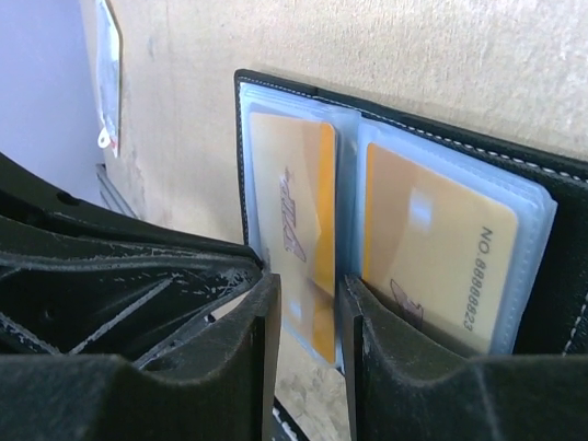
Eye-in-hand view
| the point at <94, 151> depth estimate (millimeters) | 676 |
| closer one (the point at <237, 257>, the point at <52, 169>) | point at <237, 257> |
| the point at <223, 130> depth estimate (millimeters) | 231 |
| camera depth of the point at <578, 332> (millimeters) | 82 |
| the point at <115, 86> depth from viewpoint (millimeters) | 449 |
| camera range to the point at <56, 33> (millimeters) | 600 |
